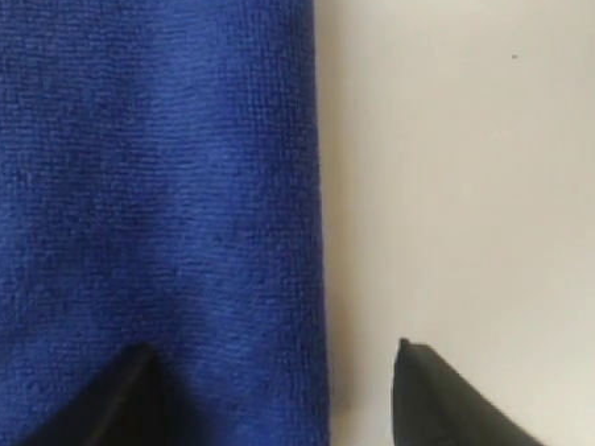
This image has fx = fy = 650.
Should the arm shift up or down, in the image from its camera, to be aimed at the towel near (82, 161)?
Up
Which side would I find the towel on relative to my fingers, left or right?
Left
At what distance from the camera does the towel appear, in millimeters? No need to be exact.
About 121 mm
